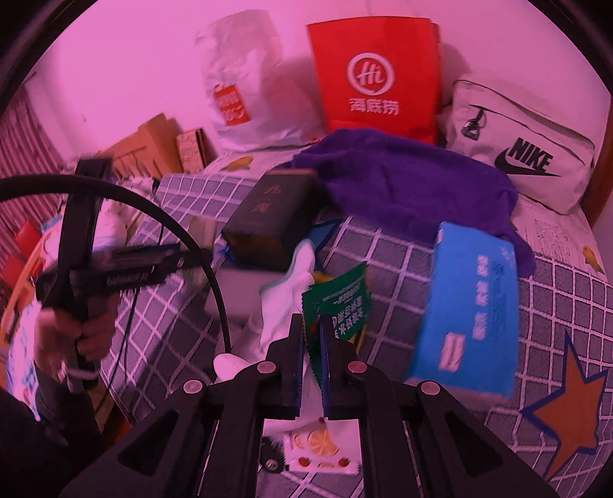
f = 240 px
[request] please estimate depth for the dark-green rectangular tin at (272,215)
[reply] 24.4 centimetres
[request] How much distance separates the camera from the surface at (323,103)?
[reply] 41.5 centimetres
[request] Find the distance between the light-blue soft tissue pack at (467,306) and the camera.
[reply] 14.8 centimetres
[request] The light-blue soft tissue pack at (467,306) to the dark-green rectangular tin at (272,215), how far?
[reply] 20.4 centimetres
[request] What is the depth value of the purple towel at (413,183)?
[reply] 33.1 centimetres
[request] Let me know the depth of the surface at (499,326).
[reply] 13.0 centimetres
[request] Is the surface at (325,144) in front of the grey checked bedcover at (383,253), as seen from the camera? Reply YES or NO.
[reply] NO
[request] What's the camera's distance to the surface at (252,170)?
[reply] 44.6 centimetres
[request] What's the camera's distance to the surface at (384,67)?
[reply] 28.7 centimetres
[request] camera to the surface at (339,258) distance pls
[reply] 27.0 centimetres
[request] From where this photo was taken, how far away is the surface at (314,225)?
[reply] 31.0 centimetres
